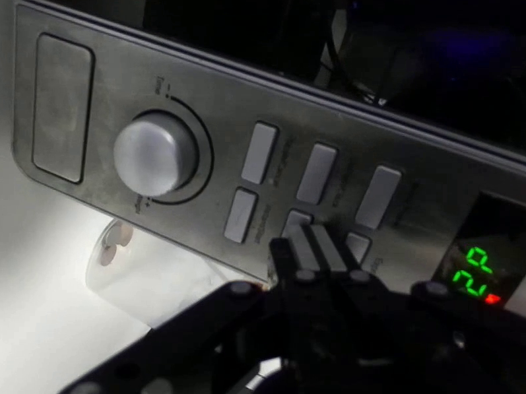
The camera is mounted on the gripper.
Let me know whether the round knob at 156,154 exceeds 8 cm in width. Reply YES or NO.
NO

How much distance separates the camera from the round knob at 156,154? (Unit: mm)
approx. 186 mm

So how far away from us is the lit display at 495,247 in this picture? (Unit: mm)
approx. 161 mm

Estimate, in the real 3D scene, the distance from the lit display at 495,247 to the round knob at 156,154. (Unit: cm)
approx. 12.4 cm

